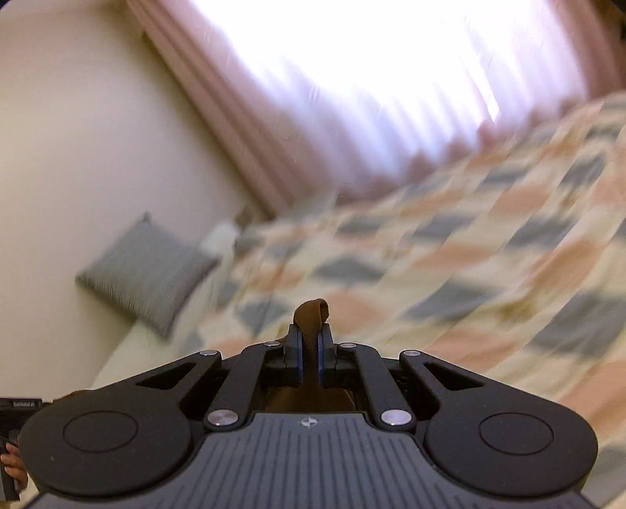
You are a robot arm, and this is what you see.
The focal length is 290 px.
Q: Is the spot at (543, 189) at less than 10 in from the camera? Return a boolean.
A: false
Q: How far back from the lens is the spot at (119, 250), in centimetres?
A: roughly 93 cm
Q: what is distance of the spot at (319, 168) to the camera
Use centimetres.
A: roughly 168 cm
